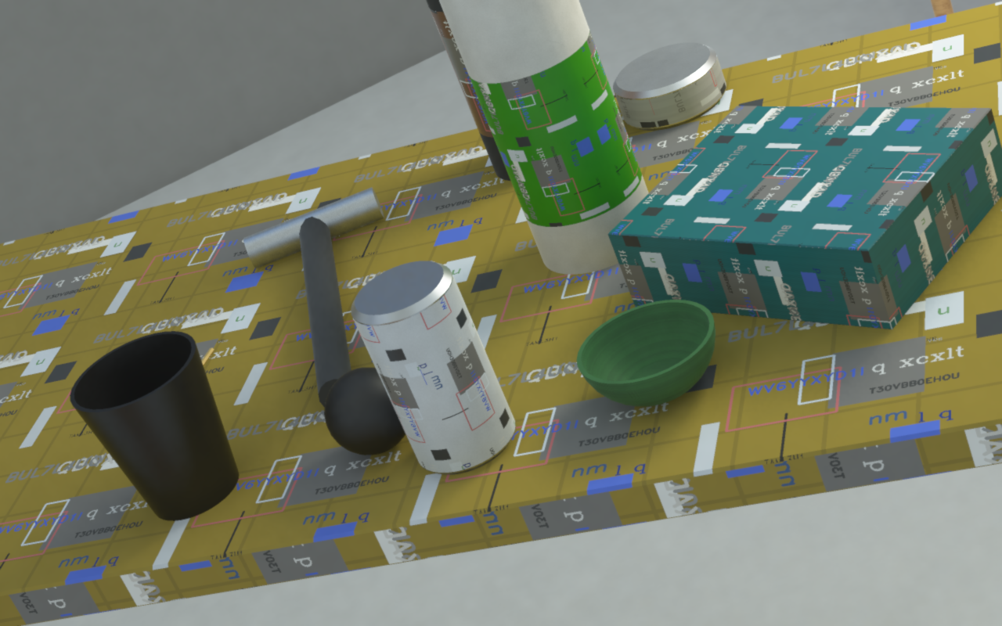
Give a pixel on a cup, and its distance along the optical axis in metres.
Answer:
(160,424), 1.287 metres

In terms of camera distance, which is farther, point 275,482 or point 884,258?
point 275,482

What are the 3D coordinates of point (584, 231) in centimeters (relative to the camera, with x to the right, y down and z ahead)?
(5.8, -5.7, 140.6)

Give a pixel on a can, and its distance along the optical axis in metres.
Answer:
(434, 367), 1.220 metres

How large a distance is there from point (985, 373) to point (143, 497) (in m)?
0.548

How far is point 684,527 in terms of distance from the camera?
2.368 meters

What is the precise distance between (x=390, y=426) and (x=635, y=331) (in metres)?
0.167

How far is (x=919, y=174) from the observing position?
125.4 centimetres

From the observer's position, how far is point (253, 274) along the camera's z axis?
1.617 m

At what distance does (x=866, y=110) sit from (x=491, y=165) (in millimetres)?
378

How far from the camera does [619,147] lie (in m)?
1.398

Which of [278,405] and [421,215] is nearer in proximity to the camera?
[278,405]

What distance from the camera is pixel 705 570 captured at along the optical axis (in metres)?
2.286

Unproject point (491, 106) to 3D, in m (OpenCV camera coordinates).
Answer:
(-0.006, -0.140, 1.375)

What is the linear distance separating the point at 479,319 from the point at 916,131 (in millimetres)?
329

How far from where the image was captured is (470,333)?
1235mm

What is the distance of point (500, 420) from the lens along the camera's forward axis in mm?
1257

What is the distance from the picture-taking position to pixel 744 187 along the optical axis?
4.334 feet

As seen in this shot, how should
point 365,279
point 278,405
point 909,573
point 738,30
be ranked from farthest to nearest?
point 738,30 → point 909,573 → point 365,279 → point 278,405
